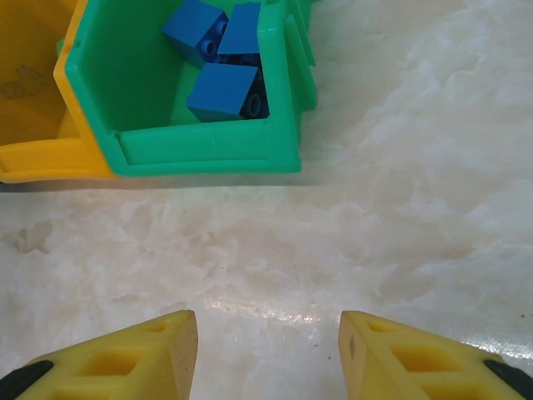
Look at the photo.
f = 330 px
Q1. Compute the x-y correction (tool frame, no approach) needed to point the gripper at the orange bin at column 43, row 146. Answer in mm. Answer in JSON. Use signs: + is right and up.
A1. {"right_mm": -150, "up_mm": 12}

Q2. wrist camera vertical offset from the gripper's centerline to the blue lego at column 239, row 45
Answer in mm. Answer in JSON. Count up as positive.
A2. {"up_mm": 73}

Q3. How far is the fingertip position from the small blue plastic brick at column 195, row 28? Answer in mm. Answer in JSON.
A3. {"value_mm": 200}

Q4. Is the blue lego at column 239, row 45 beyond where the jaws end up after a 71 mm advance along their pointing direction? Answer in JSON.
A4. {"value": true}

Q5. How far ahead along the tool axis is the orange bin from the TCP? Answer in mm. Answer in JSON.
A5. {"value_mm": 145}

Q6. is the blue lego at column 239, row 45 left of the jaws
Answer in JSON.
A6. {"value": true}

